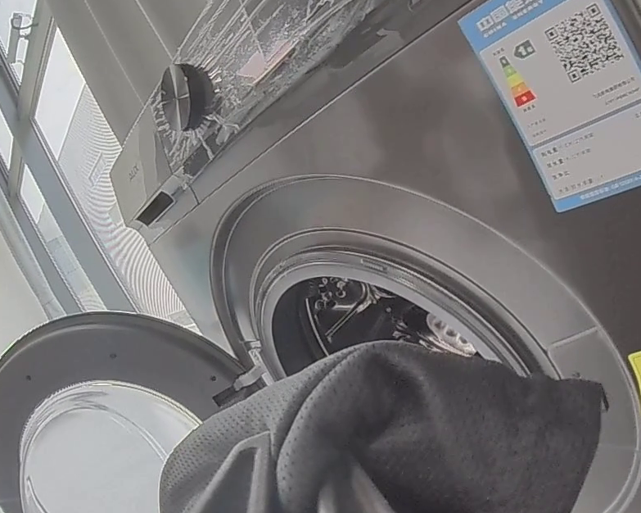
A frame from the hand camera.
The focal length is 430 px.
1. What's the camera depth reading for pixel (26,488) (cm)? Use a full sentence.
The z-distance from the camera to pixel (26,488) is 45.9 cm.
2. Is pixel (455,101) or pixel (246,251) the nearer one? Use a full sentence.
In this photo, of pixel (455,101) and pixel (246,251), the one closer to the camera is pixel (455,101).
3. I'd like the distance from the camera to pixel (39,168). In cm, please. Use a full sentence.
Pixel (39,168) has a depth from the camera of 239.3 cm.
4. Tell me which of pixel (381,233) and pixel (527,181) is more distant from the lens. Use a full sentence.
Given pixel (381,233) and pixel (527,181), the farther one from the lens is pixel (381,233).
